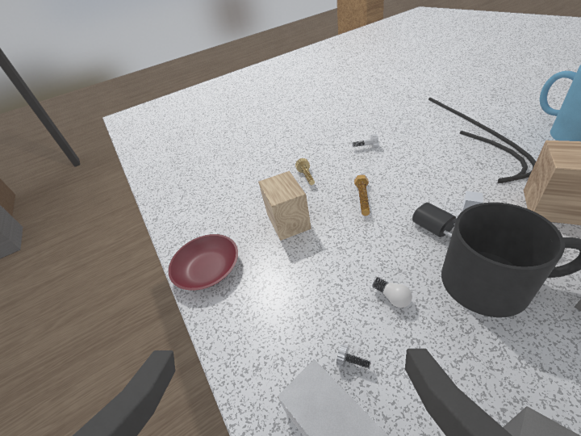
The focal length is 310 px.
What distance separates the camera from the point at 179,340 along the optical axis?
1074 mm

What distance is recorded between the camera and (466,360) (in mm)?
278

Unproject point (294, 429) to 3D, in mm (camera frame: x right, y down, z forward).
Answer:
(4, 177, 260)

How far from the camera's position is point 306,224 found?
1.379 ft

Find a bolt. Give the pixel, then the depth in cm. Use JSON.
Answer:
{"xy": [350, 358], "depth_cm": 28.3}

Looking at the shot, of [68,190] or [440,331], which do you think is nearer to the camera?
[440,331]

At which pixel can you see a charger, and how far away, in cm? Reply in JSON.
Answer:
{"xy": [434, 220], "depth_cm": 37.6}

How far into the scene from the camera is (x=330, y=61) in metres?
0.937

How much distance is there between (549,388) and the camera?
0.832 feet

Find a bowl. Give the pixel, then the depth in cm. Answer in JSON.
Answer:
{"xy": [202, 262], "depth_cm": 41.0}

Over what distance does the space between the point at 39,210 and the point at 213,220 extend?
6.318ft

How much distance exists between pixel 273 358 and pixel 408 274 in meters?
0.175

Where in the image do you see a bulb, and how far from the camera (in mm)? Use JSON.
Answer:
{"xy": [394, 292], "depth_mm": 315}

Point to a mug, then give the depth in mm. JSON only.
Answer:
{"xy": [506, 245], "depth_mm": 333}

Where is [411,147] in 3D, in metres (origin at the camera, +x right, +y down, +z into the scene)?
(0.210, -0.123, 0.538)

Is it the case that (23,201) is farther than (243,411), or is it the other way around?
(23,201)

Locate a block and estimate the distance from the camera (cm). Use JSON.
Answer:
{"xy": [324, 406], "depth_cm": 22.9}

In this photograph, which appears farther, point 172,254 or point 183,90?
point 183,90

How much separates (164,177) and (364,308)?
1.470 ft

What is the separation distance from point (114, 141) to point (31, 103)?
168.3cm

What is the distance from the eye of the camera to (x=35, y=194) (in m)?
1.978

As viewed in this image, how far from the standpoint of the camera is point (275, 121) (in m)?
0.694

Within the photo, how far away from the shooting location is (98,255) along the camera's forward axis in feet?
4.786
